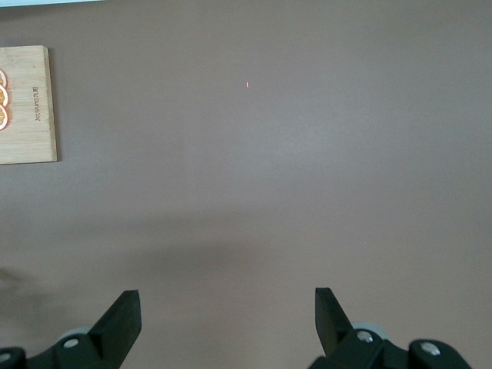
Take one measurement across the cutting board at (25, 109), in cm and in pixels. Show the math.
Actual size ≈ 23.6 cm
Edges: (23, 47), (28, 162)
Size in pixels = √((28 − 23)² + (162 − 47)²) = 115 px
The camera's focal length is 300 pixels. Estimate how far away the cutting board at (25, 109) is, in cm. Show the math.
Depth = focal length × actual size ÷ size in pixels = 300 × 23.6 ÷ 115 = 61.6 cm
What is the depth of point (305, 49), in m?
0.603
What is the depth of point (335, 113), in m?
0.610
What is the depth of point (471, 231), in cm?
61.9
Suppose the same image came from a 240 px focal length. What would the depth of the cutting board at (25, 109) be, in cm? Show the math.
Depth = focal length × actual size ÷ size in pixels = 240 × 23.6 ÷ 115 = 49.3 cm
